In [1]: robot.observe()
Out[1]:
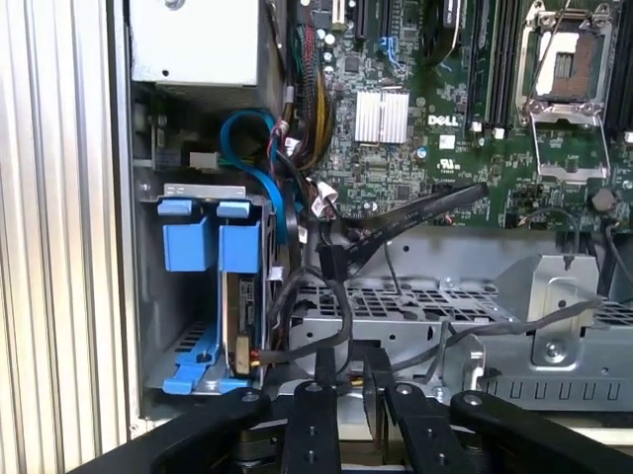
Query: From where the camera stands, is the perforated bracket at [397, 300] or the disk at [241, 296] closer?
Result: disk
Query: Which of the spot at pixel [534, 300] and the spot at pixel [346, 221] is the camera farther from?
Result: spot at pixel [346, 221]
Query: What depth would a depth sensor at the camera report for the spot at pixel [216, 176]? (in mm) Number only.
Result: 274
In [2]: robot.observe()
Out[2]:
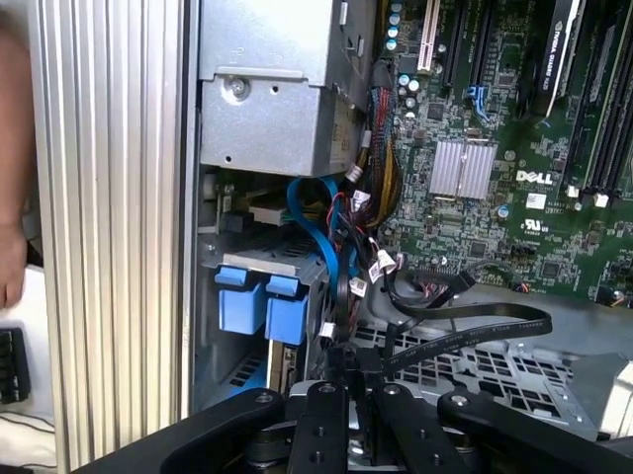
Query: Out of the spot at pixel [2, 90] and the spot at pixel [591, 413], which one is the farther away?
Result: spot at pixel [2, 90]
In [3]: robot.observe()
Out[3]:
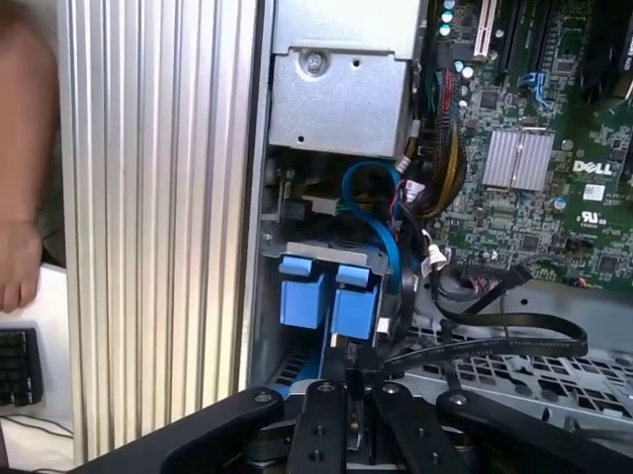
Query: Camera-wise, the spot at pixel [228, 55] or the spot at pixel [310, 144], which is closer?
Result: spot at pixel [310, 144]
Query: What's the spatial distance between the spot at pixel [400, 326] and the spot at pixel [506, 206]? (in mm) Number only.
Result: 141
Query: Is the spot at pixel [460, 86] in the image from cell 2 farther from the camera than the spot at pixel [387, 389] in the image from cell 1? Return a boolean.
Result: true
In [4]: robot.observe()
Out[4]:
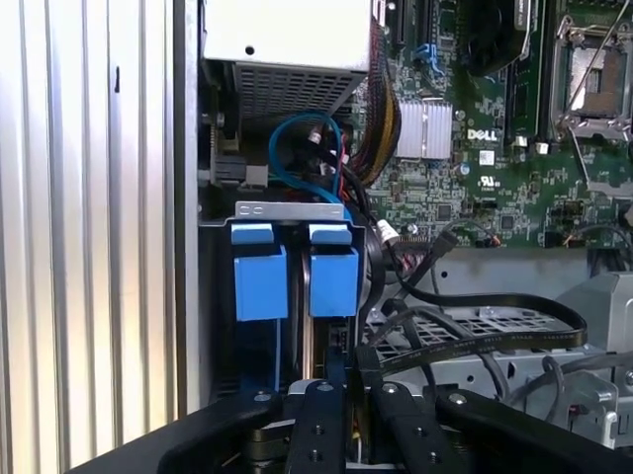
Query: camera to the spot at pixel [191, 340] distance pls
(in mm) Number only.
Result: 143
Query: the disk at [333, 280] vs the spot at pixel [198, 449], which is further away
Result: disk at [333, 280]
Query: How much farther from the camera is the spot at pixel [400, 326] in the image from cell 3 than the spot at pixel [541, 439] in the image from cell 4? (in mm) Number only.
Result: 163
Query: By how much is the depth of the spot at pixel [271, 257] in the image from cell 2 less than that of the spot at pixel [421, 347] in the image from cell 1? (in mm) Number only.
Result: 58
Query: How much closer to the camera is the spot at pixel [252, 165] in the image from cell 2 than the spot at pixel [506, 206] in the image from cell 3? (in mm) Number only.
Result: 107
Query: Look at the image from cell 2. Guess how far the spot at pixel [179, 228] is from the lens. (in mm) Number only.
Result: 216
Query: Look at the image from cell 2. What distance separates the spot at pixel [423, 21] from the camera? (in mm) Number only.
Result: 292
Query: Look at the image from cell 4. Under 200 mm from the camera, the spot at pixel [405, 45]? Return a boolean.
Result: false
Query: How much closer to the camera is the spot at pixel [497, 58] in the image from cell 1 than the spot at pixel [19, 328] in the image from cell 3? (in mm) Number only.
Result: 300
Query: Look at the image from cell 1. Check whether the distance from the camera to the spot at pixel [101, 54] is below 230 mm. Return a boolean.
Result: false
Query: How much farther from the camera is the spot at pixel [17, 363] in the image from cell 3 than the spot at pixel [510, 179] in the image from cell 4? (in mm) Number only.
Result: 284
